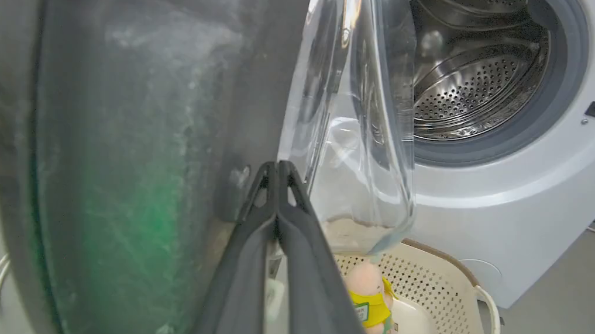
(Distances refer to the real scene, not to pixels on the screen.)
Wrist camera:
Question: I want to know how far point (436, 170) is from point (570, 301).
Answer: The real-world distance between point (436, 170) and point (570, 301) is approximately 56.9 cm.

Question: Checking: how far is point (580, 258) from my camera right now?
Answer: The distance between the camera and point (580, 258) comes out to 85.5 cm.

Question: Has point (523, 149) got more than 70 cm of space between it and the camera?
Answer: no

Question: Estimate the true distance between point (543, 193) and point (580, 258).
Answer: Taking depth into account, point (543, 193) and point (580, 258) are 61.1 cm apart.

